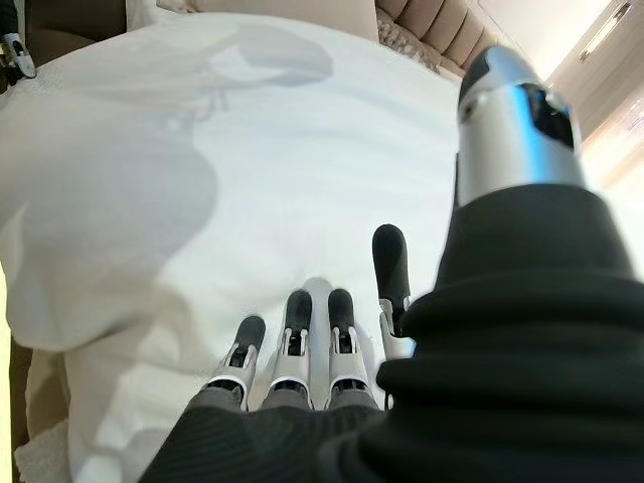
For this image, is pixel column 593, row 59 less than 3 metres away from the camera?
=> yes
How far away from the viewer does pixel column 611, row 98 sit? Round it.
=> 2.03 metres
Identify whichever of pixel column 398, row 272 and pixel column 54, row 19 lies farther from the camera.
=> pixel column 54, row 19
